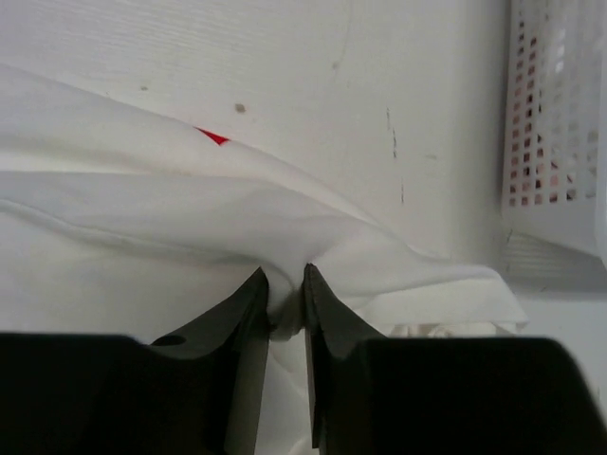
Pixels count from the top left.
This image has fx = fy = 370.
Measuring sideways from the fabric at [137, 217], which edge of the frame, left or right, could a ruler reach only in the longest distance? right
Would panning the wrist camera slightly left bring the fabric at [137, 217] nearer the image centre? yes
